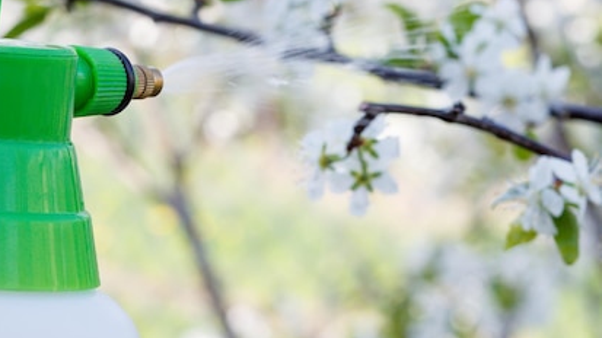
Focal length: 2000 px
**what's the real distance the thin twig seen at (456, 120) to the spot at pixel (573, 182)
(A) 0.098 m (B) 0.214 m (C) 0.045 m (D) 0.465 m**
(C) 0.045 m

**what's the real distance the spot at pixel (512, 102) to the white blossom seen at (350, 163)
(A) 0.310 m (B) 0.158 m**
(B) 0.158 m

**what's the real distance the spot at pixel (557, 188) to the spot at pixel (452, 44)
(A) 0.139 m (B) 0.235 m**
(A) 0.139 m

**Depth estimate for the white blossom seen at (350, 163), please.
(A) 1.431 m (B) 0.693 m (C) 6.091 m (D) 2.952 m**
(B) 0.693 m

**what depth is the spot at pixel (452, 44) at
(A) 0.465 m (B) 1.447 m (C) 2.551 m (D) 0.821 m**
(D) 0.821 m

